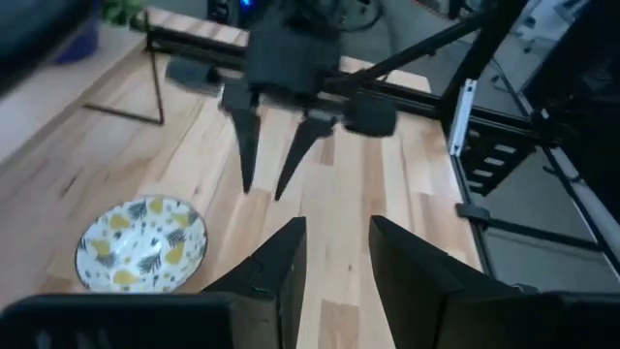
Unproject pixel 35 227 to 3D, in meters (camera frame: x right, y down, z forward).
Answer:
(-0.322, 0.058, 0.360)

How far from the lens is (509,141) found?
2.340 feet

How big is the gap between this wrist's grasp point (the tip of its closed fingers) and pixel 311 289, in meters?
0.295

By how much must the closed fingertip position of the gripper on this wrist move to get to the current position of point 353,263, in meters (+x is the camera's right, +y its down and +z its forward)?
(0.044, 0.095, 0.307)

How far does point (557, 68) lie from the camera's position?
2.690 metres

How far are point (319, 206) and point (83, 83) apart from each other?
12.58 inches

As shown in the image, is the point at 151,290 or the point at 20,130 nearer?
the point at 20,130

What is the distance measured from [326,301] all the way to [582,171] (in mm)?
2726

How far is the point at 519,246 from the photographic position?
1.716m

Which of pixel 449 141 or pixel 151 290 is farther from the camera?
pixel 449 141

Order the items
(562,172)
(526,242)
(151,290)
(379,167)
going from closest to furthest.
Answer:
1. (151,290)
2. (379,167)
3. (526,242)
4. (562,172)

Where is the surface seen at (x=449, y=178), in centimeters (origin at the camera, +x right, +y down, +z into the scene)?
(25.2, 0.3, 57.6)

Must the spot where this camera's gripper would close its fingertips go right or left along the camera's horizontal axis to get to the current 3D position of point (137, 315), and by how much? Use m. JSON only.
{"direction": "left", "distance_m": 0.030}

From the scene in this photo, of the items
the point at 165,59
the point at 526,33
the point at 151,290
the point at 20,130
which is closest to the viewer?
the point at 20,130

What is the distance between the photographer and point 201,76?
25.0 centimetres

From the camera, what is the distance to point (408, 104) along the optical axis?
27.34 inches

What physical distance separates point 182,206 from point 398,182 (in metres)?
0.350

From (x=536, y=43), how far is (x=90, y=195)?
4.790 m

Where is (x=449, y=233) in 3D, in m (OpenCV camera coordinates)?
(0.213, 0.087, 0.488)

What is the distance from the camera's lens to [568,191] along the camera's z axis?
85.31 inches

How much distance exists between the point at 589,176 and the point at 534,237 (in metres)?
0.885

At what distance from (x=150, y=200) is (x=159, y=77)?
0.347 metres

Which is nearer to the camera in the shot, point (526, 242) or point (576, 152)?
point (526, 242)

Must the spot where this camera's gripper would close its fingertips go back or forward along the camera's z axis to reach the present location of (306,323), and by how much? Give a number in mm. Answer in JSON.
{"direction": "forward", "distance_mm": 242}

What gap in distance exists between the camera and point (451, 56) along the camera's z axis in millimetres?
3225

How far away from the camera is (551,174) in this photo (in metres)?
2.278

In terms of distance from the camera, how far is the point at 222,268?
37.5 cm
